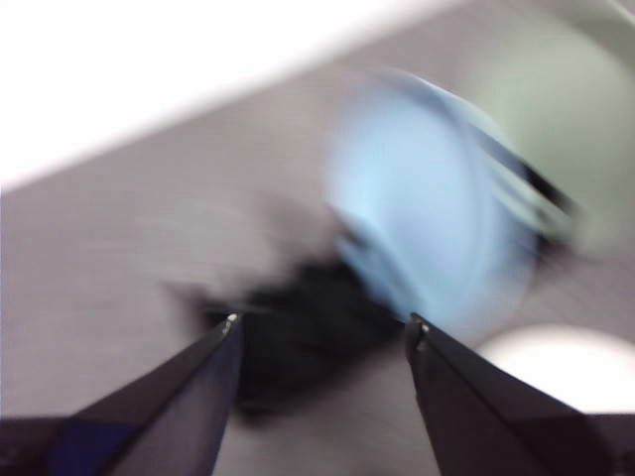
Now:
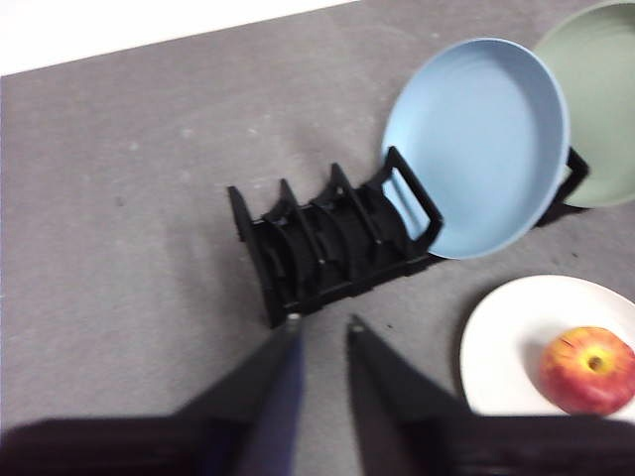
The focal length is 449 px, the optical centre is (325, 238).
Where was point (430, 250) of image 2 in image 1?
hidden
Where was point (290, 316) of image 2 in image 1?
on the gripper
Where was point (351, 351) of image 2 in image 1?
on the gripper
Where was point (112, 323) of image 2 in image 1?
hidden
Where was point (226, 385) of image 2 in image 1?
on the gripper
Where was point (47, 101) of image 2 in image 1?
[69, 207]
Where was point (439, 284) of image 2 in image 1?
hidden
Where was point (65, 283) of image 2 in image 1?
[69, 389]
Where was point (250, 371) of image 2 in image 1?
on the gripper
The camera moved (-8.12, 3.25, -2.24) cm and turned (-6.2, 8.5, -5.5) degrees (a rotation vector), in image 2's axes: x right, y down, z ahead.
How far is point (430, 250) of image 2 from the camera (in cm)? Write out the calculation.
Same point in image 1: hidden, so can't triangulate
Depth: about 45.4 cm
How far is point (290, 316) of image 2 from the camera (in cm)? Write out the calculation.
Same point in image 1: it moves with the camera, so can't triangulate
Depth: about 42.5 cm
